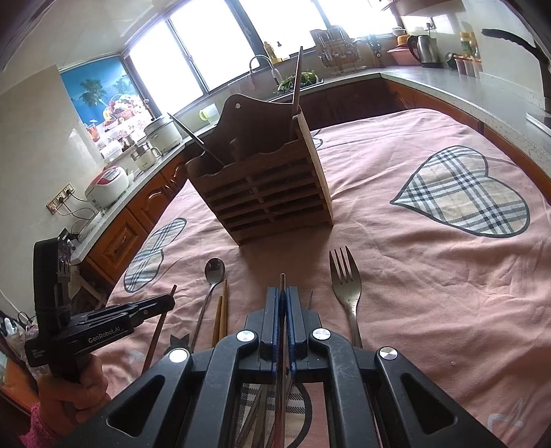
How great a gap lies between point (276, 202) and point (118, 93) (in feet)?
8.12

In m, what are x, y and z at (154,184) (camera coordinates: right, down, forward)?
(-0.757, -0.258, 1.212)

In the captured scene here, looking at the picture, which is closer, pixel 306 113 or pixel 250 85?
pixel 306 113

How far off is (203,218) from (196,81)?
6.886 ft

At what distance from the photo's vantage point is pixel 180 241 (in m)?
0.39

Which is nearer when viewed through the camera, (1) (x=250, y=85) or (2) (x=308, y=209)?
(2) (x=308, y=209)

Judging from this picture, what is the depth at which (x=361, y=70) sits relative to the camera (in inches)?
46.15

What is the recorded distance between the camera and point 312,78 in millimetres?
1230

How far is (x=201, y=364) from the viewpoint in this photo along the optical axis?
58 mm

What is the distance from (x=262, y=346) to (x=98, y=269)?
1118 millimetres

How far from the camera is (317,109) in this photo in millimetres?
1176

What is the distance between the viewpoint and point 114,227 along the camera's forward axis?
908mm

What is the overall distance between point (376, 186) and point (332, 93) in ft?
3.56

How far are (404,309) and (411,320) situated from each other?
0.01 metres

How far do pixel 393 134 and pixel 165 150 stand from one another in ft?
5.53

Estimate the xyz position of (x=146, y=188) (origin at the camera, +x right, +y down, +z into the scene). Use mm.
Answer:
(-780, -224, 1148)

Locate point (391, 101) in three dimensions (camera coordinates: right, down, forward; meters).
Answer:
(0.636, -0.694, 0.951)

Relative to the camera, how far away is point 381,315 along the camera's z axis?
156 millimetres

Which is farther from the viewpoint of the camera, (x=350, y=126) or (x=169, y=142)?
(x=169, y=142)

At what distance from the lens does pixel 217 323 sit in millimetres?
219

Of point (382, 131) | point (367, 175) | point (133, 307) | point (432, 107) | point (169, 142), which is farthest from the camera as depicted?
point (169, 142)

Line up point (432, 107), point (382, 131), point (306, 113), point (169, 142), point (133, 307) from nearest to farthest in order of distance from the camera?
point (133, 307), point (382, 131), point (432, 107), point (306, 113), point (169, 142)

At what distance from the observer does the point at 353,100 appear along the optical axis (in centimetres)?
108.2
